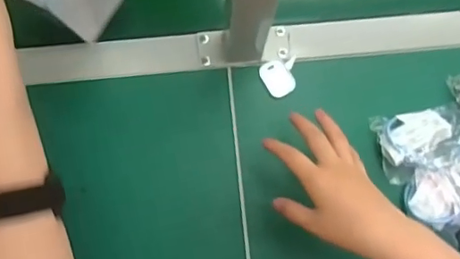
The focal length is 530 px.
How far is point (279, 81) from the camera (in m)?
0.566
